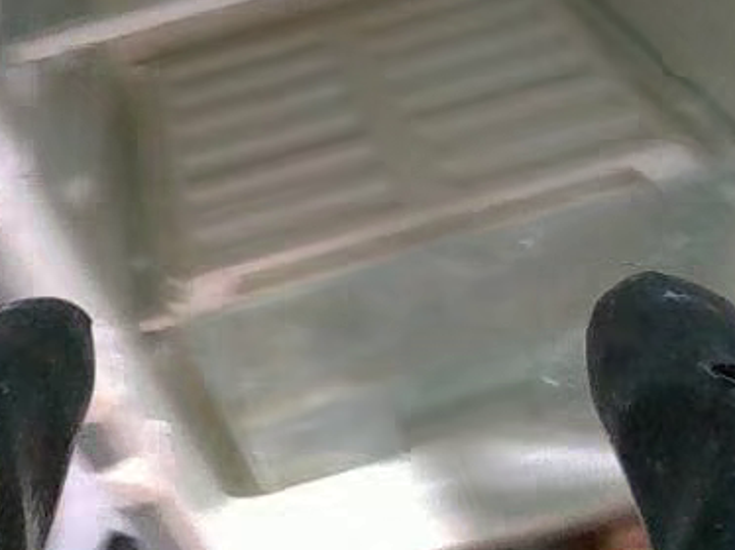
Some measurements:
> Guess how far the point at <132, 391> is from the lens. (in metres)
Approximately 0.396 m.
> Please compare the point at <362, 497> and the point at <470, 240> and say which is nearer to the camera.
The point at <470, 240>.
> Depth to the point at <482, 240>, please. (in metres)
Approximately 0.487 m.
> Less than 0.7 m between the lens and the point at <356, 217>? Write 1 for yes and 0 for no.
1
> I want to know how far the point at <366, 211> is from the camera. (in metres)
Approximately 0.472 m.
